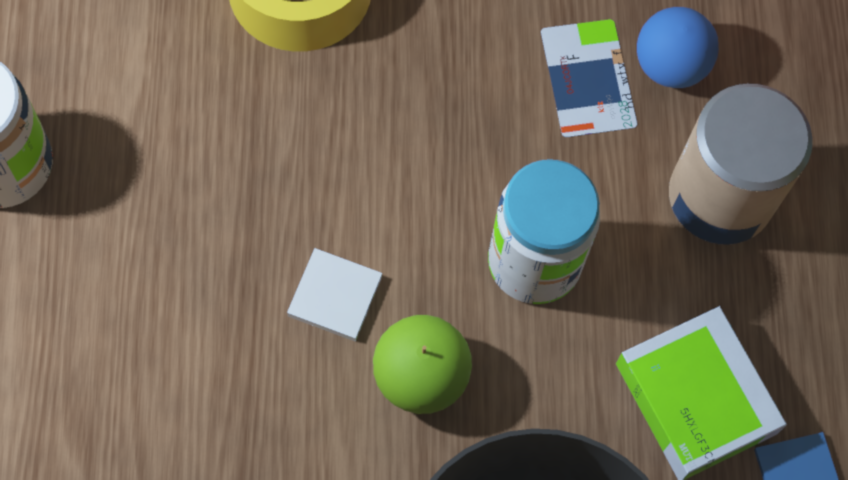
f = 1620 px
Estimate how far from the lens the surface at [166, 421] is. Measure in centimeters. 106.1 centimeters
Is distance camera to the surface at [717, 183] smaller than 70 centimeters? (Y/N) N
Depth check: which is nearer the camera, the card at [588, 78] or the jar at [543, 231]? the jar
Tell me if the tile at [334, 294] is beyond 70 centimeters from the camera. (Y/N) Y
